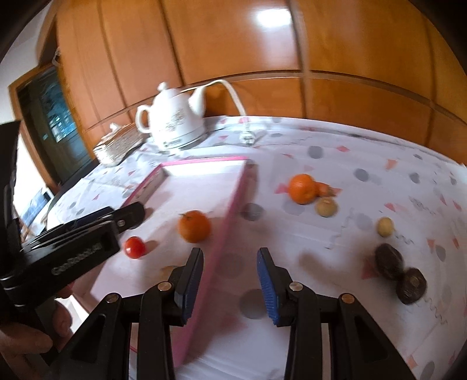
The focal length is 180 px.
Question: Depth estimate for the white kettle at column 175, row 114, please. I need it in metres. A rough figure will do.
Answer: 0.39 metres

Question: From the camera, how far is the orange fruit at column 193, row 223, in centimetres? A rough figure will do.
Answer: 19 centimetres

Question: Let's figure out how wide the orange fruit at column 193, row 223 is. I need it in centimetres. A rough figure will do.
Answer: 4 centimetres

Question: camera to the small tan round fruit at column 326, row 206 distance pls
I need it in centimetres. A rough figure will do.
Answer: 20 centimetres

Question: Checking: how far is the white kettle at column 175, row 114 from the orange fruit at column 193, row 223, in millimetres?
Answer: 326 millimetres

